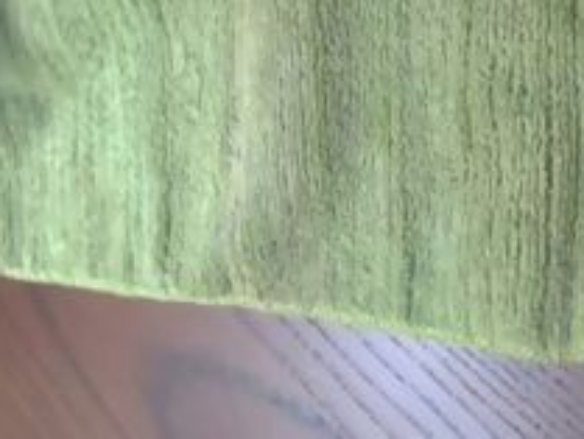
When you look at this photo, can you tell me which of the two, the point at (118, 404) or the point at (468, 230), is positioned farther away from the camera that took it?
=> point at (118, 404)
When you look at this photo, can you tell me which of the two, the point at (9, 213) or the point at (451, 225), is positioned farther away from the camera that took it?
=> point at (9, 213)
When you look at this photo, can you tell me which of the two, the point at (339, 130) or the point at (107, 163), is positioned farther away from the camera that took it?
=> point at (107, 163)
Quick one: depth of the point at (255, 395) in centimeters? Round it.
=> 33
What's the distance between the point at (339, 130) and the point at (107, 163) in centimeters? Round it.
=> 11
